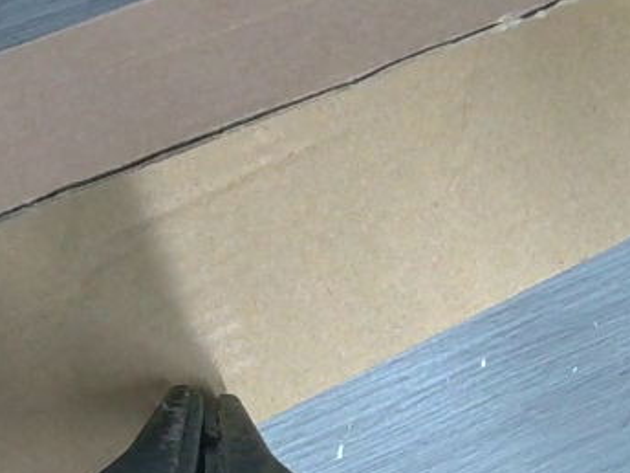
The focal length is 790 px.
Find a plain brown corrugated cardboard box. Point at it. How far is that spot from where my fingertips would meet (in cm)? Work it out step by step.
Where the fingertips would meet: at (199, 408), depth ~ 14.9 cm
Plain brown corrugated cardboard box: at (231, 187), depth ~ 14.6 cm
Forward = object depth - fingertip depth = 14.6 - 14.9 = -0.3 cm
Right of the fingertips ~ 0.6 cm
Down from the fingertips ~ -4.1 cm
Straight-line distance = sqrt(forward**2 + right**2 + down**2) = sqrt((-0.3)**2 + 0.6**2 + (-4.1)**2) = 4.2 cm
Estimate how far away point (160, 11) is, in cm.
12.7
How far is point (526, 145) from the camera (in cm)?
15.7
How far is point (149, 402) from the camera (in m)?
0.149
